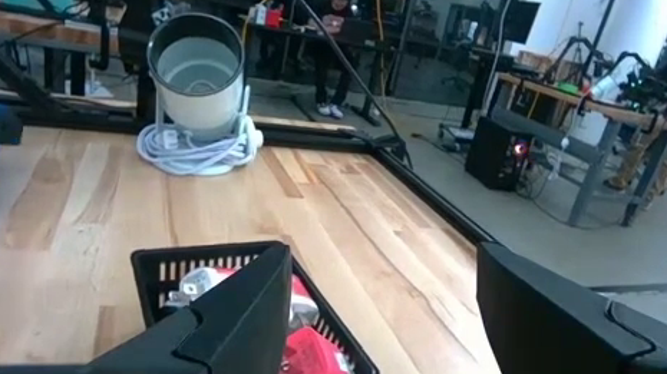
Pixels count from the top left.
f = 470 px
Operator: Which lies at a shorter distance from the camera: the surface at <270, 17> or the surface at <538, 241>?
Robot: surface at <538, 241>
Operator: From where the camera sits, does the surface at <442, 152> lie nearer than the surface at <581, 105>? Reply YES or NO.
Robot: NO.
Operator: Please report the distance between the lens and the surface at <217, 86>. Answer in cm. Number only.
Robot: 61
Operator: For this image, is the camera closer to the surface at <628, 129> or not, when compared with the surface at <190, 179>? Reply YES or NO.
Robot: NO.
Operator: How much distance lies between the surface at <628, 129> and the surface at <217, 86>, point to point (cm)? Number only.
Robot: 339
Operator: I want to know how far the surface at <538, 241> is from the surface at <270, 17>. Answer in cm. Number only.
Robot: 246
